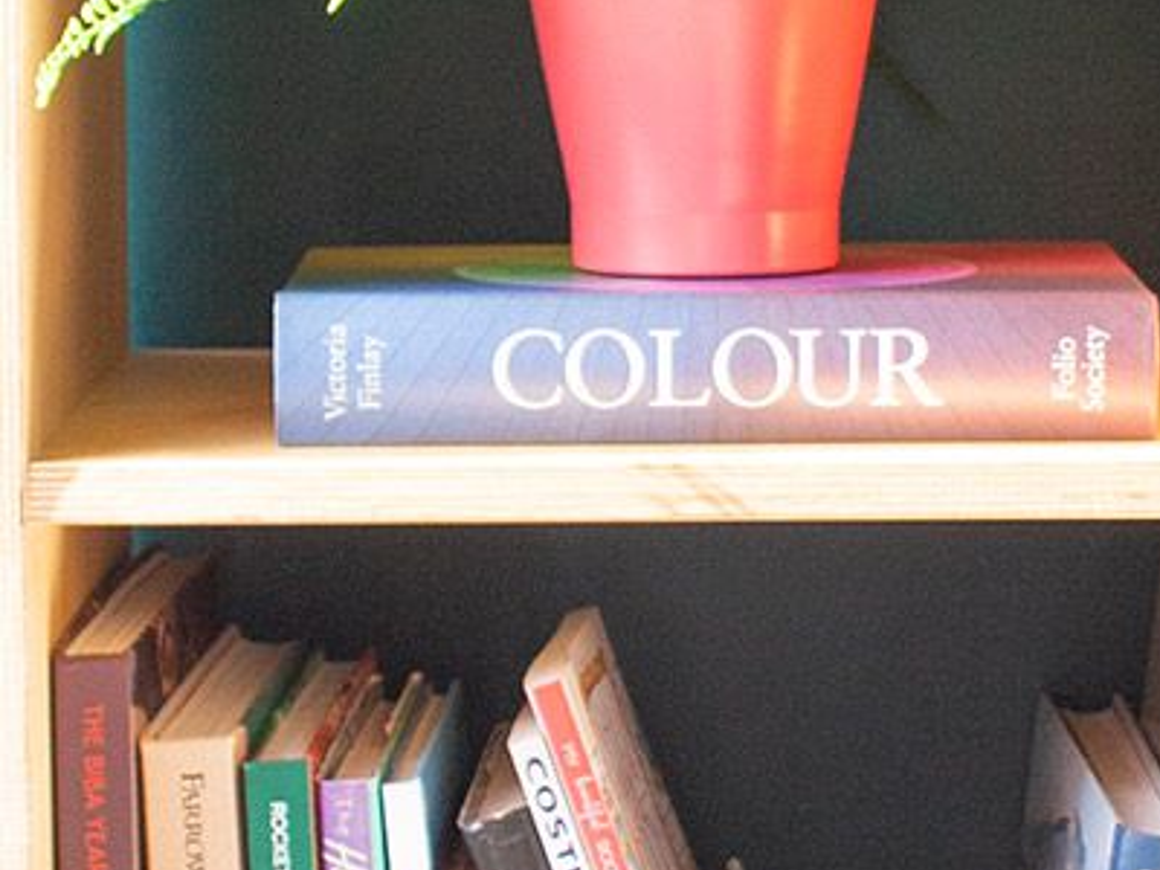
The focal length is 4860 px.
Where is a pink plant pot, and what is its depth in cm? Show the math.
Location: (706, 117)
Opposite edges: (549, 85), (851, 146)
Apparent size = √((851 - 549)² + (146 - 85)²) = 308 px
Real size ≈ 9.2 cm
Depth = focal length × real size / apparent size = 4860 × 9.2 / 308 = 145.2 cm
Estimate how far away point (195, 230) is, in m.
1.66
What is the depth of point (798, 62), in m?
1.45
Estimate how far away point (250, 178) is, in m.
1.66
